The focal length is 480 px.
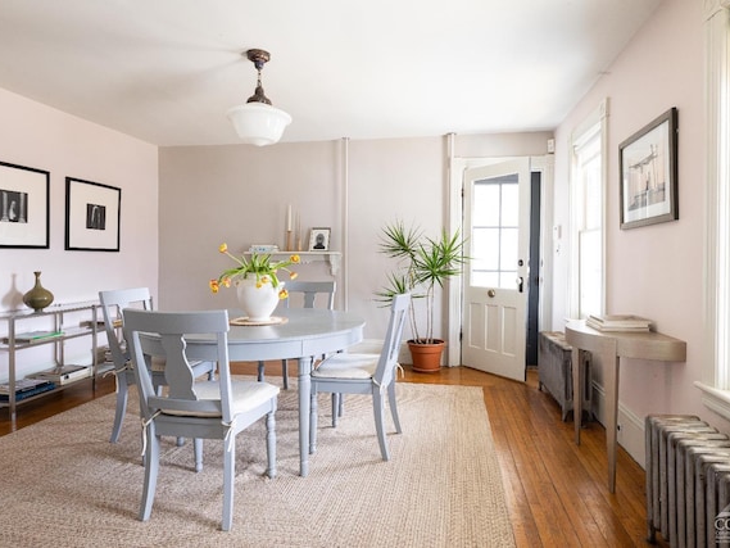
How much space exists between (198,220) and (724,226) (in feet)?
16.3

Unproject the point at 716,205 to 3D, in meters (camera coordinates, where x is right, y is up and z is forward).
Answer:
(1.39, 0.27, 1.92)

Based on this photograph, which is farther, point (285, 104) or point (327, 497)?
point (285, 104)

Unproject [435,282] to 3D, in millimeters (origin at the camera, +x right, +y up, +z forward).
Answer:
(746, -95, 5074)

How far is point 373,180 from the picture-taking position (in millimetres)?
5173

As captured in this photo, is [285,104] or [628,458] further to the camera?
[285,104]

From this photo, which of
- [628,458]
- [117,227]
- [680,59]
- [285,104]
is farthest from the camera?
[117,227]

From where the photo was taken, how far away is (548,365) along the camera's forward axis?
3916mm

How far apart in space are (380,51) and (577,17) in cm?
112

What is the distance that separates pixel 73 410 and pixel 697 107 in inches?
168

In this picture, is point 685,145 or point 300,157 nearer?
point 685,145

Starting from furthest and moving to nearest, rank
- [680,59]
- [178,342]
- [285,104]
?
[285,104] > [680,59] > [178,342]

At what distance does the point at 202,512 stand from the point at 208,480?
12.4 inches

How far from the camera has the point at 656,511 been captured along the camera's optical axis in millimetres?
1859

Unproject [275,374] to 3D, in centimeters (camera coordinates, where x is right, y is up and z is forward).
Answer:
(-90, -100, 473)

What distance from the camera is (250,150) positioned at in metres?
5.41

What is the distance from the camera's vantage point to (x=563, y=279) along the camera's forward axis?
426 centimetres

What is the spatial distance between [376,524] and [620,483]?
1.31 m

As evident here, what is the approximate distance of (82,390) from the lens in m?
4.11

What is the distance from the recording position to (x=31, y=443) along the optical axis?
2.86 m

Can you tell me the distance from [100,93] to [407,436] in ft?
11.4

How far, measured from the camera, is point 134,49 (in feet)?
9.56

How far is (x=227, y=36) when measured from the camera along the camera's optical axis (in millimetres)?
2755
